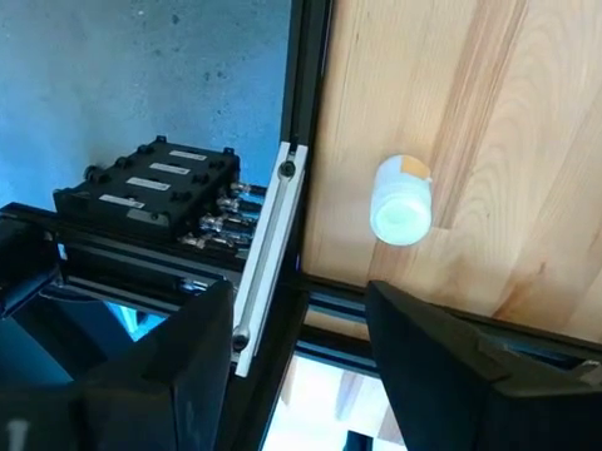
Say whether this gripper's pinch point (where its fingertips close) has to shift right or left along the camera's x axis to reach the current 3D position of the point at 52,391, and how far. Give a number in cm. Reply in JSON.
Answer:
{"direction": "left", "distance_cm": 2.2}

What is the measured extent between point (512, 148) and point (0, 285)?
377 millimetres

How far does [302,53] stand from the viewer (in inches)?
9.79

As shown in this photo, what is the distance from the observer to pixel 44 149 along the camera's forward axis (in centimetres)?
137.0

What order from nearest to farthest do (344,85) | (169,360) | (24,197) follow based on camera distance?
(169,360)
(344,85)
(24,197)

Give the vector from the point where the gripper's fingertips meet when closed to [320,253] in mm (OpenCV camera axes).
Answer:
(13, 4, 212)

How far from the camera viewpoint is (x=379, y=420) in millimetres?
399

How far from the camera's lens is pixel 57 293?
37.0 centimetres

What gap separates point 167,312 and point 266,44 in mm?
862

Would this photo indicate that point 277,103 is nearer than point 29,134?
Yes

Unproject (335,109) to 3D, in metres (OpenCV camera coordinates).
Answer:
(0.021, -0.074, 0.263)

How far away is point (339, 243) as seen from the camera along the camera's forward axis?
12.33 inches

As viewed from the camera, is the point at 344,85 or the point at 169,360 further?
the point at 344,85

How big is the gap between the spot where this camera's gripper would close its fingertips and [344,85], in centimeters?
18.1

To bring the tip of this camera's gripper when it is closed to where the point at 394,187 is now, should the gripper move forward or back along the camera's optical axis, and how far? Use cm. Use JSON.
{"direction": "forward", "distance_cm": 12.1}

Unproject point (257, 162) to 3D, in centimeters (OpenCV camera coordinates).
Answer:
(-13.0, -18.7, 119.8)

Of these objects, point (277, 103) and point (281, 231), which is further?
point (277, 103)

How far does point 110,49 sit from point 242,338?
1.178 m

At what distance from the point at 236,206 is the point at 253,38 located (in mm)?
742

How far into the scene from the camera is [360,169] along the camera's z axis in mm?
280

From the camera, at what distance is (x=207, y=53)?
42.14 inches

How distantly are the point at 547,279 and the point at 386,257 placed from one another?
0.348ft

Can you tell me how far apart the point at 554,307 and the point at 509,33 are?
0.617ft

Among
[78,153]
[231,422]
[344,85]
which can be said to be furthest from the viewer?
[78,153]

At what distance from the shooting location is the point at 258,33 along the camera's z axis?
3.336 feet

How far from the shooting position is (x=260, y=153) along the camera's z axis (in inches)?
46.57

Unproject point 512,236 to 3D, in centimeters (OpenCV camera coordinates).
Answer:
(13.8, 0.7, 27.9)
